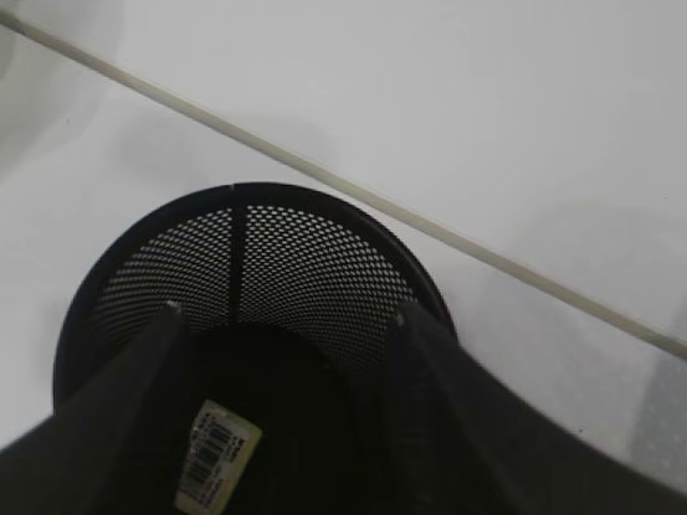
Question: Gripper pointing at the eraser at (x=213, y=470) with under 50 millimeters of offset from its axis?
a: No
b: Yes
Answer: a: No

